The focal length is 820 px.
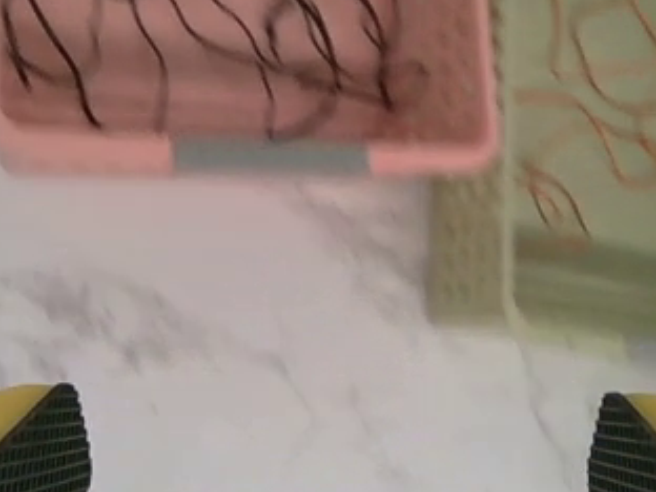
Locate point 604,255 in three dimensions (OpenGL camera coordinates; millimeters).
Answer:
(157, -5, -466)

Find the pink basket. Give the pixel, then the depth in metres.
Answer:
(234,156), 0.310 metres

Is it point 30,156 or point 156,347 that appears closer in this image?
point 30,156

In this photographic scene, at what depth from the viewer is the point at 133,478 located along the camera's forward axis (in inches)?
13.97

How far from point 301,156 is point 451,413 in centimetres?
16.9

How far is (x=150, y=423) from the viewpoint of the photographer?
1.185 ft

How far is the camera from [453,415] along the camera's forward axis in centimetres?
41.7

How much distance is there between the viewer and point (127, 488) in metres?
0.353

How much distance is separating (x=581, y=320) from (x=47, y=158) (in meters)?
0.300

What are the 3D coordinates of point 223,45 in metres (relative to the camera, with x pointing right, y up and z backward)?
(-0.051, 0.099, -0.398)

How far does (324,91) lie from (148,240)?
0.387ft

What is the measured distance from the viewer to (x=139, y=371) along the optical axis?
1.191 feet

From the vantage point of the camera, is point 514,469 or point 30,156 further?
point 514,469

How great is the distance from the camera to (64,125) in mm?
364

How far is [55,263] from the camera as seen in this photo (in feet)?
1.169

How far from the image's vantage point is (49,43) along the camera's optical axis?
0.366m

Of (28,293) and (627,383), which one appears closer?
(28,293)

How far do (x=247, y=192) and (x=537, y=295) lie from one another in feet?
0.549
